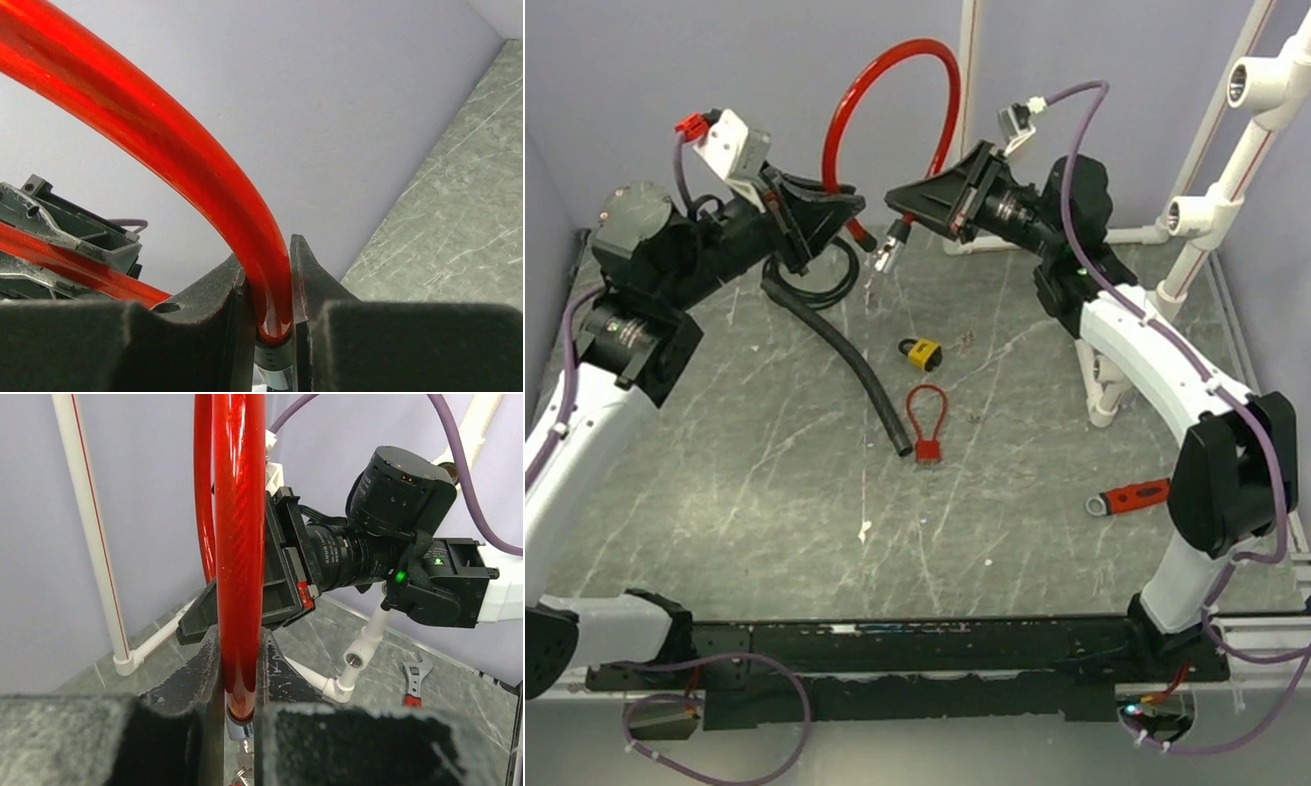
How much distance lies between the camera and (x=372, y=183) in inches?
30.05

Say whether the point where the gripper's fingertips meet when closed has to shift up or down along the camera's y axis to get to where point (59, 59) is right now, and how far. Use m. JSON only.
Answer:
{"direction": "up", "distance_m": 0.041}

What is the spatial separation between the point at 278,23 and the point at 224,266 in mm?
640

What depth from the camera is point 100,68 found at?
6.4 centimetres

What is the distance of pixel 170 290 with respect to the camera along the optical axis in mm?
841

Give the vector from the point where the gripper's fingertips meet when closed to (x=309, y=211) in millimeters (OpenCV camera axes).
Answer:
(100, 15, 630)

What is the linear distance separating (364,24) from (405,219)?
388 millimetres

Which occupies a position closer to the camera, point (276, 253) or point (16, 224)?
point (276, 253)

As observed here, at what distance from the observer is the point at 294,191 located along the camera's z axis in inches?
30.01

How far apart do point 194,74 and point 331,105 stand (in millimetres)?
271

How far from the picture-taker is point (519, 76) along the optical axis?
1.901 feet

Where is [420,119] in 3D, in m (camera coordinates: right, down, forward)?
(0.335, -0.161, 0.720)

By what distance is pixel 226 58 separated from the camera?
663 mm

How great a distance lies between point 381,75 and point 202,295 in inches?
27.82

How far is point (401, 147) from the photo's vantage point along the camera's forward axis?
738mm

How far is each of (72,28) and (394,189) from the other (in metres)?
0.778

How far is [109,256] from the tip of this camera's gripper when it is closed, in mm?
99

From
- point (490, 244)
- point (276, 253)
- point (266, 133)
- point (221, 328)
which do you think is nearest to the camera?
point (221, 328)

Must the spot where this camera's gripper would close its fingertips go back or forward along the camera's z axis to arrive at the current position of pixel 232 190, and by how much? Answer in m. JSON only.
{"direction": "back", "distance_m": 0.068}

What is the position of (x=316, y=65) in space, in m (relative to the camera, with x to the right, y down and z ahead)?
(0.107, -0.251, 0.675)

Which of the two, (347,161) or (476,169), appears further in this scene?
(347,161)

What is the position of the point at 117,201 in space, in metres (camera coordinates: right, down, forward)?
(-0.296, 0.011, 0.762)

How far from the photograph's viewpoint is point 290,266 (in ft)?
0.342

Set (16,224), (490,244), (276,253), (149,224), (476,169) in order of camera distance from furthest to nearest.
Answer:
1. (149,224)
2. (476,169)
3. (490,244)
4. (16,224)
5. (276,253)

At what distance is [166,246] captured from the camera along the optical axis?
80.3cm

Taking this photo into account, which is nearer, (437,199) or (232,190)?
(232,190)

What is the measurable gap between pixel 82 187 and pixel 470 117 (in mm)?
785
